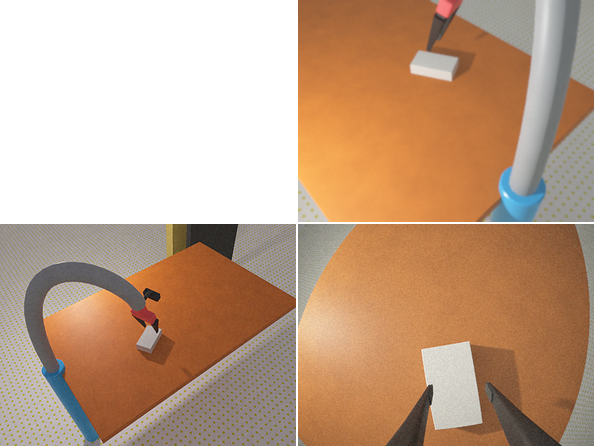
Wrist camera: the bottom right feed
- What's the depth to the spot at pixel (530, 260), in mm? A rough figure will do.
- 249 mm.
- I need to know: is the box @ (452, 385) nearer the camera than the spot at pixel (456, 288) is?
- Yep.
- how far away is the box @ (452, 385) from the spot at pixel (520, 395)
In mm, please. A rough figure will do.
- 117 mm.
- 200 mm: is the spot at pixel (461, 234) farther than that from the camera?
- Yep.
